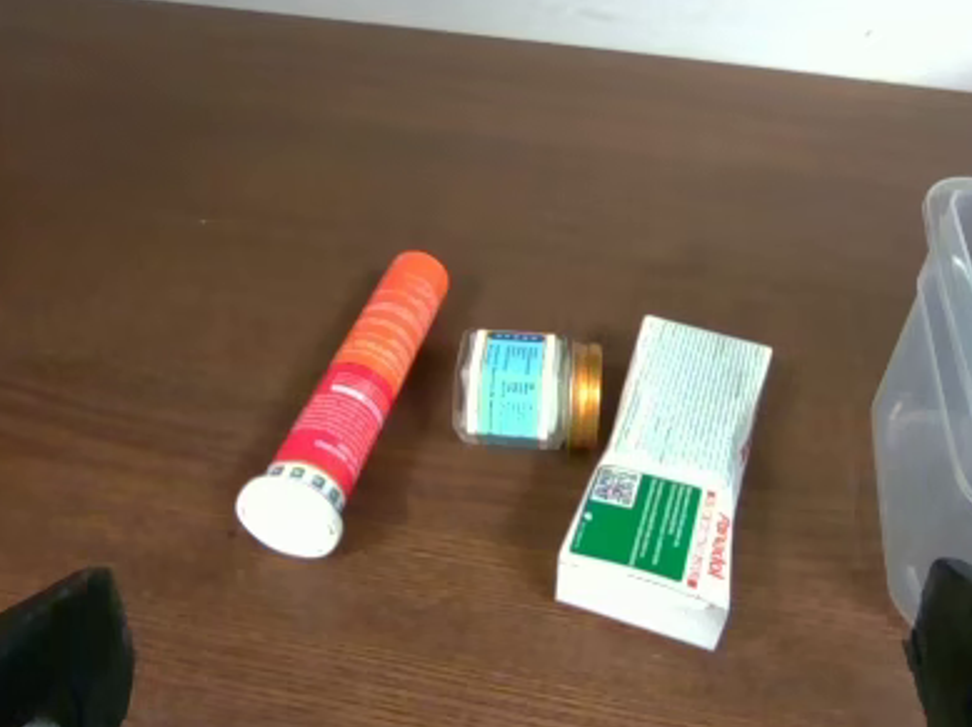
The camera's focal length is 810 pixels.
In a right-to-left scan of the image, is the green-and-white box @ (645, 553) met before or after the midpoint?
before
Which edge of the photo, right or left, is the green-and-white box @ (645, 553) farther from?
left
